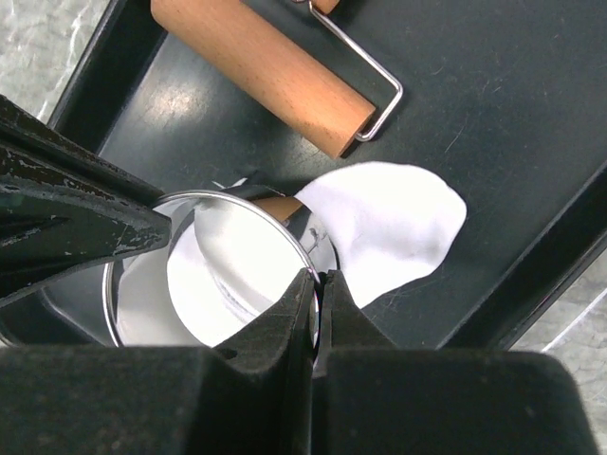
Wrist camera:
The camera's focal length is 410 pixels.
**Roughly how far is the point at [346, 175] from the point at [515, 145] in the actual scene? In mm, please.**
82 mm.

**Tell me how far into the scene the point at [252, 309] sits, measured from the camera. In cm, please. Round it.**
16 cm.

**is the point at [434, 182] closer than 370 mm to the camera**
Yes.

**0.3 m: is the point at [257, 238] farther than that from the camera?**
No.

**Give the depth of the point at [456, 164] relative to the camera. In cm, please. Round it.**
20 cm.

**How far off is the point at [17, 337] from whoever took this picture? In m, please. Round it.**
0.24 m.

